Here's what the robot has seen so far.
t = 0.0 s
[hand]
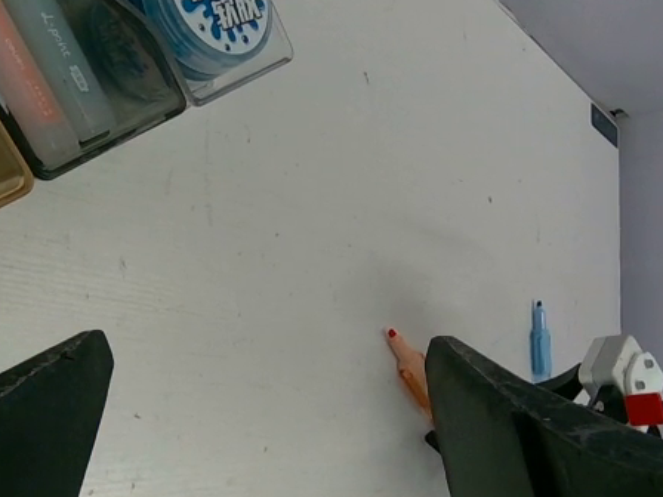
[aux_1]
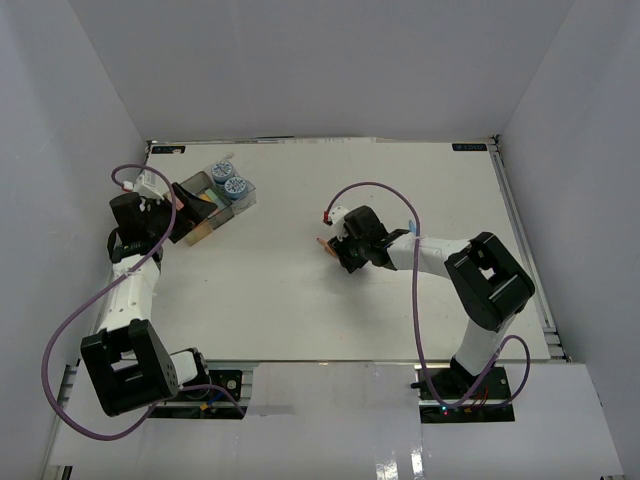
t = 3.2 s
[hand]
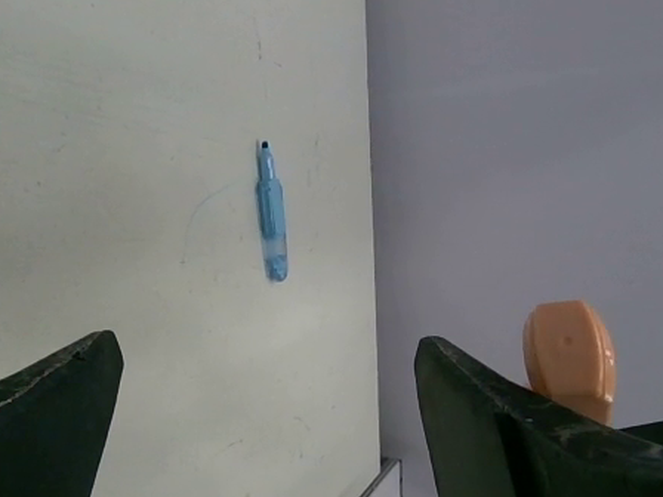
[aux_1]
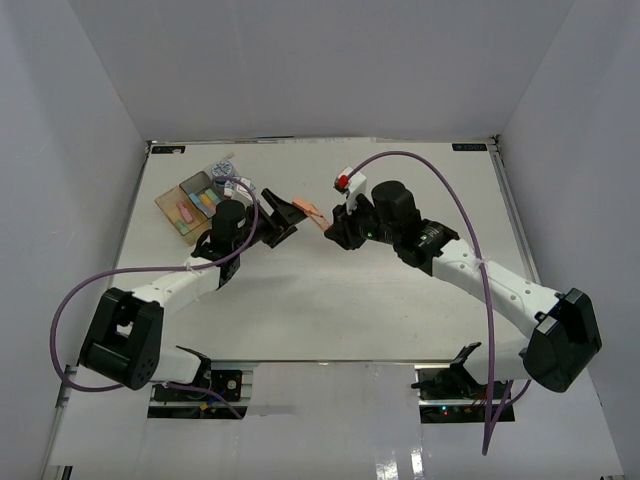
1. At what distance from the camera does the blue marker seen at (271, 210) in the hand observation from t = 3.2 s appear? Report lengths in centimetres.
~47.5 centimeters
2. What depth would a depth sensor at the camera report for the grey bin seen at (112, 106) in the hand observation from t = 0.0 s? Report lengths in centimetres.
~28.5 centimeters
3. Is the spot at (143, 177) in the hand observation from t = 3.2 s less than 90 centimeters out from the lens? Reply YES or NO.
YES
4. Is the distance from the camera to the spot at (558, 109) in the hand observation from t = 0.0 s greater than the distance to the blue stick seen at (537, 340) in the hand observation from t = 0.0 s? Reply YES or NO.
YES
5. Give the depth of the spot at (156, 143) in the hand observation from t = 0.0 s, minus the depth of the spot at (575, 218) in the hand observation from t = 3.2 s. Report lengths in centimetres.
-39.4 centimeters
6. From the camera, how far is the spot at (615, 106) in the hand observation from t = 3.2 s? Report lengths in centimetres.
~69.7 centimeters
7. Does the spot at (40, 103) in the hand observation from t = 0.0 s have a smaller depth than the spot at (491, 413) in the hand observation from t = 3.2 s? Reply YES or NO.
NO
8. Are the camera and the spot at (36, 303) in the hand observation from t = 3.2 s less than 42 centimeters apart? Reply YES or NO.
YES
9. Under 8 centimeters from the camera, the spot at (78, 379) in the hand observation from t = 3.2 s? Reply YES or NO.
NO
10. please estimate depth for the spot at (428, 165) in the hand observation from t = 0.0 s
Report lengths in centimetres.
~52.2 centimeters
